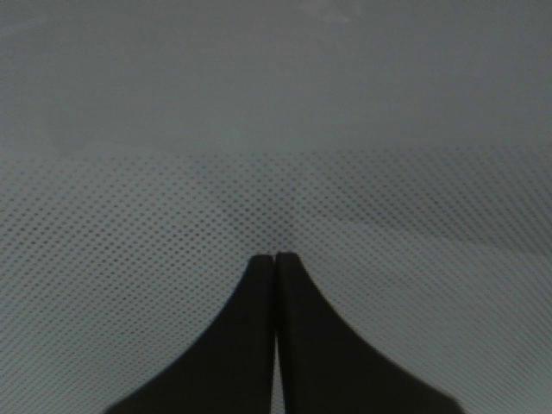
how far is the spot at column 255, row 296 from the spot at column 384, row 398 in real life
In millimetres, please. 40 mm
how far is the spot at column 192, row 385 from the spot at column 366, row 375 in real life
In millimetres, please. 26 mm
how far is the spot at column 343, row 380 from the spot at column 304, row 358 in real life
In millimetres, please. 9 mm
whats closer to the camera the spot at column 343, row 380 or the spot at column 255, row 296 The spot at column 343, row 380
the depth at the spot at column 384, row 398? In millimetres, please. 58 mm
